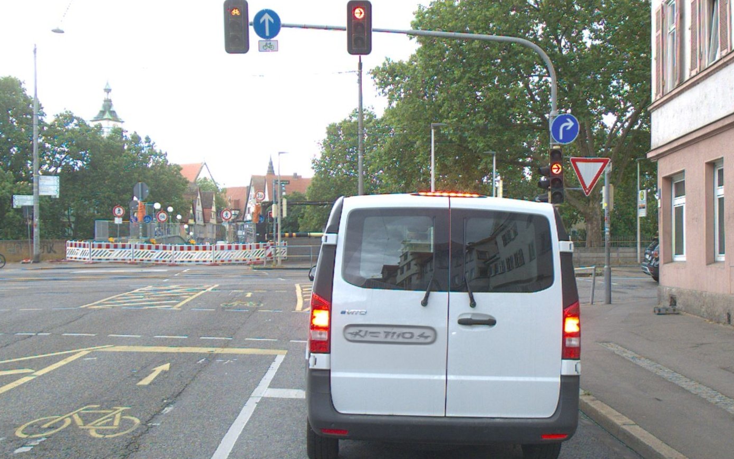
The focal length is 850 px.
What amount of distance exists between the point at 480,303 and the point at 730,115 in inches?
430

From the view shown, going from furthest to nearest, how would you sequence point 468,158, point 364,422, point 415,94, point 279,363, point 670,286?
point 468,158
point 415,94
point 670,286
point 279,363
point 364,422

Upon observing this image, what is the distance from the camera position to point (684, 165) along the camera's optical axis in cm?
1736

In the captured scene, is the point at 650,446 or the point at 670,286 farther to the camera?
the point at 670,286

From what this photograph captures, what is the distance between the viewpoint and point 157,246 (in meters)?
46.2

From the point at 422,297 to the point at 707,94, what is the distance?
1250 cm

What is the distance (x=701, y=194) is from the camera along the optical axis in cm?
1629

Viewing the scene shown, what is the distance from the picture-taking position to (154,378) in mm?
9623

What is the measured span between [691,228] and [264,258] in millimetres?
32704

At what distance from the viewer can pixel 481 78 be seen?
137ft

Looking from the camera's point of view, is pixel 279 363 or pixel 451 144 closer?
pixel 279 363

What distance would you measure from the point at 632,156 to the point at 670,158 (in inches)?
1288

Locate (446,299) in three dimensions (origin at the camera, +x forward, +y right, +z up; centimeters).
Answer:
(539, 51, -43)

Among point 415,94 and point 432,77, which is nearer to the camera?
point 432,77

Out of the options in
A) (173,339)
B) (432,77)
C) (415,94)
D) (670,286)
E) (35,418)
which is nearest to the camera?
(35,418)

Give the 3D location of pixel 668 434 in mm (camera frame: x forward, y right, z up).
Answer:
(6716, 2427, -1572)

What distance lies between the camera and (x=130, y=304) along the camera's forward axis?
19036 mm

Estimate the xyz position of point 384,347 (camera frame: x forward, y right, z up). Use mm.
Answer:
(5385, 109, -715)

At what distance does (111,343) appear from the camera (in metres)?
12.5

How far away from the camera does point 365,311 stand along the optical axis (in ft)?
17.3

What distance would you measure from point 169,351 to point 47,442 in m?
5.14

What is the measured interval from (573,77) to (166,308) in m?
31.4

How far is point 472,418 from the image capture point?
212 inches
